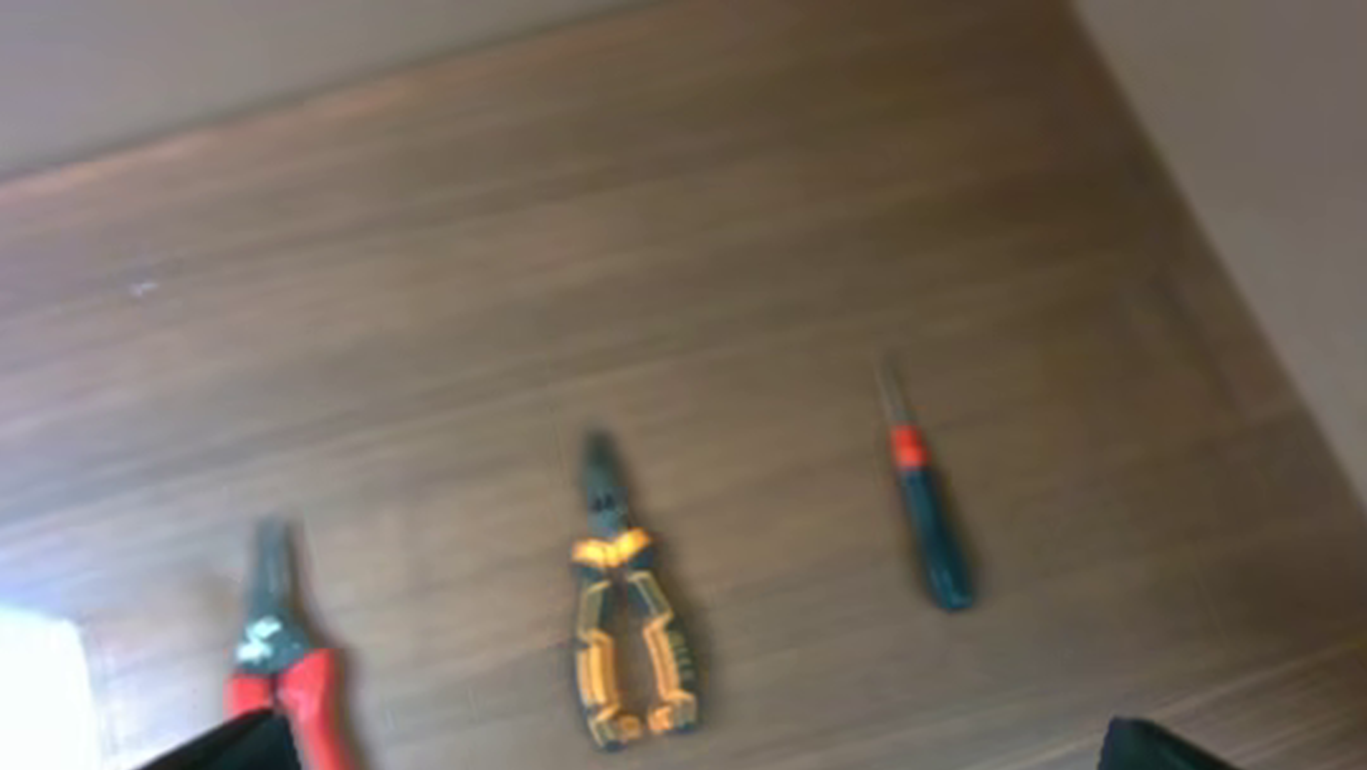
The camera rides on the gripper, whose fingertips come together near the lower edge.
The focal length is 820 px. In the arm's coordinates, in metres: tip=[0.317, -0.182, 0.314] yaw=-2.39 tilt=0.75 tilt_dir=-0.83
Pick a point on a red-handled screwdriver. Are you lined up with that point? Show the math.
Red-handled screwdriver: pixel (942, 555)
Where the gripper would land if lowered straight down: (696, 730)
Gap right in the image ≈ 0.126 m
Gap up in the image ≈ 0.085 m
Image right, in the arm's axes = (cos(yaw), sin(yaw)) = (cos(-2.39), sin(-2.39)) = (-0.731, -0.683)
Image up, in the arm's axes = (-sin(yaw), cos(yaw)) = (0.683, -0.731)
Move = gap right * image right + gap up * image up = 0.126 * (-0.731, -0.683) + 0.085 * (0.683, -0.731) = (-0.034, -0.148) m
New position = tip + move = (0.317, -0.182) + (-0.034, -0.148) = (0.283, -0.330) m
Length of the move = sqrt((-0.034)^2 + (-0.148)^2) = 0.152 m
Lined up (within 0.02 m)? 0.152 >= 0.02, so no
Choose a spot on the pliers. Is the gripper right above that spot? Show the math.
Pliers: pixel (284, 662)
Where the gripper would land if lowered straight down: (696, 730)
Gap right in the image ≈ -0.206 m
Gap up in the image ≈ 0.031 m
Image right, in the arm's axes = (cos(yaw), sin(yaw)) = (cos(-2.39), sin(-2.39)) = (-0.731, -0.683)
Image up, in the arm's axes = (-sin(yaw), cos(yaw)) = (0.683, -0.731)
Move = gap right * image right + gap up * image up = -0.206 * (-0.731, -0.683) + 0.031 * (0.683, -0.731) = (0.172, 0.118) m
New position = tip + move = (0.317, -0.182) + (0.172, 0.118) = (0.489, -0.064) m
Length of the move = sqrt(0.172^2 + 0.118^2) = 0.209 m
Lined up (within 0.02 m)? 0.209 >= 0.02, so no
